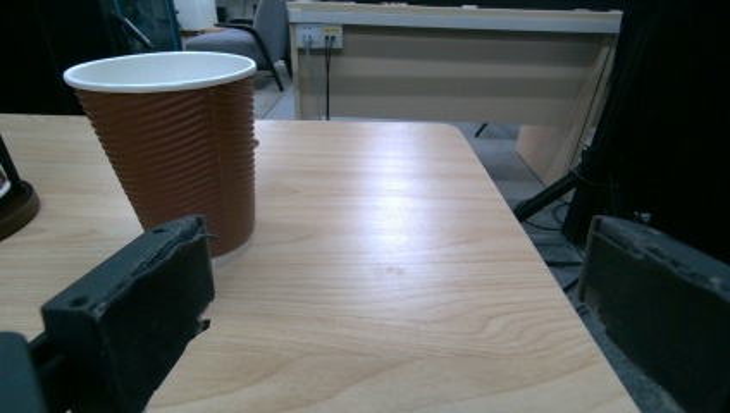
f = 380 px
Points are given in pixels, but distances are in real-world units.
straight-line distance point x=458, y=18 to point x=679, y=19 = 0.63 meters
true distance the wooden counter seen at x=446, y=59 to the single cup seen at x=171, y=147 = 1.42 meters
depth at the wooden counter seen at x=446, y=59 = 1.43 meters
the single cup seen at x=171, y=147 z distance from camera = 0.17 meters
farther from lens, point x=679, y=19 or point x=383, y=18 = Point x=383, y=18
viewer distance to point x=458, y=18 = 1.33 meters
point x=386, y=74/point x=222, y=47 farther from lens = Point x=222, y=47
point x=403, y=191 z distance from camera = 0.31 meters
